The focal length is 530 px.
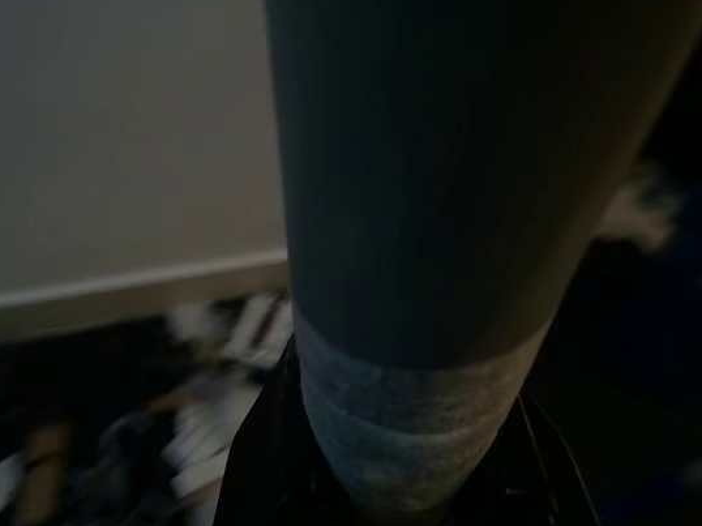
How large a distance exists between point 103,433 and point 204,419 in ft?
0.45

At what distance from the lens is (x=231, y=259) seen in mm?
781

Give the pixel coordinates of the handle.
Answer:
(415, 358)

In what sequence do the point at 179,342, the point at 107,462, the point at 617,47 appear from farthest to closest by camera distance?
1. the point at 179,342
2. the point at 107,462
3. the point at 617,47

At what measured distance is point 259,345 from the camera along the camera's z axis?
0.77 meters

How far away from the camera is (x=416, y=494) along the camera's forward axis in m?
0.06

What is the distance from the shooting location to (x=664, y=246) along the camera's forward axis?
796 millimetres

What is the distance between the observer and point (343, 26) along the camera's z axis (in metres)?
0.04

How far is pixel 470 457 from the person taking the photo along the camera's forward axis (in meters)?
0.06

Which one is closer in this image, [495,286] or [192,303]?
[495,286]

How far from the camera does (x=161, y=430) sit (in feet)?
2.29

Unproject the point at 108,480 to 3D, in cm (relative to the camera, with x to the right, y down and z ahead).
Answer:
(-29.6, 26.7, 63.7)

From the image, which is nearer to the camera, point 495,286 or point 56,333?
point 495,286

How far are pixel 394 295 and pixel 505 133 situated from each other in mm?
18

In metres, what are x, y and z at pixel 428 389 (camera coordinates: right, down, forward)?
(0.008, 0.013, 0.052)

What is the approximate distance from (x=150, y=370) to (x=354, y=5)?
764 mm

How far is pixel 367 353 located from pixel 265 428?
0.081ft

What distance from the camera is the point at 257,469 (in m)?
0.06
